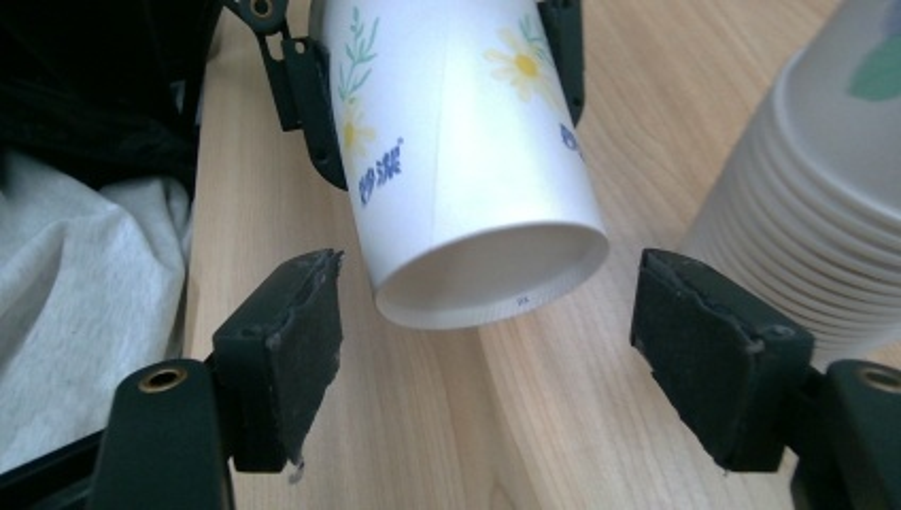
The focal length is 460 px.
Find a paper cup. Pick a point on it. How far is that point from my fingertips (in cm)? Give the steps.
Where the fingertips would meet: pixel (486, 281), depth: about 11.2 cm
Paper cup: pixel (477, 215), depth: about 9.0 cm
Forward = object depth - fingertip depth = 9.0 - 11.2 = -2.2 cm
Right of the fingertips: about -0.3 cm
Down from the fingertips: about -1.4 cm
Straight-line distance = sqrt(forward^2 + right^2 + down^2) = sqrt((-2.2)^2 + (-0.3)^2 + (-1.4)^2) = 2.6 cm
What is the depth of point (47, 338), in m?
0.197
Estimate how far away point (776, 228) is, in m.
0.123
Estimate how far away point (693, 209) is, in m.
0.224
